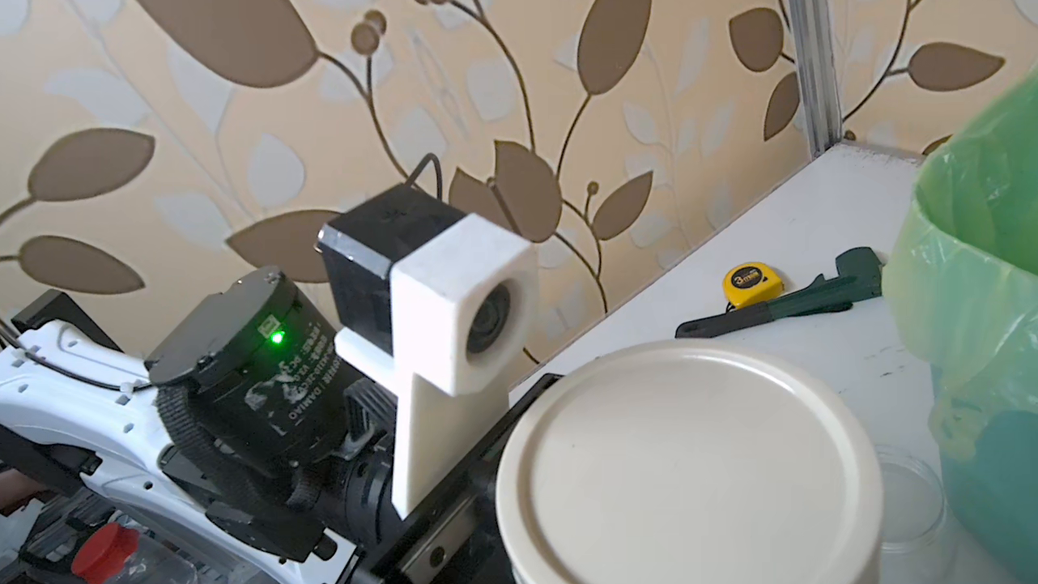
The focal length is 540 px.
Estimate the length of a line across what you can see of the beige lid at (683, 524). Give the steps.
Physical size ≈ 7.5 cm
Edge pixels: (498, 510), (878, 540)
Size in the image = sqrt((878 - 498)^2 + (540 - 510)^2) = 381 px
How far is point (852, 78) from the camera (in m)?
0.728
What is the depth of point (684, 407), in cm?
13.2
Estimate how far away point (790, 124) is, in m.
0.796
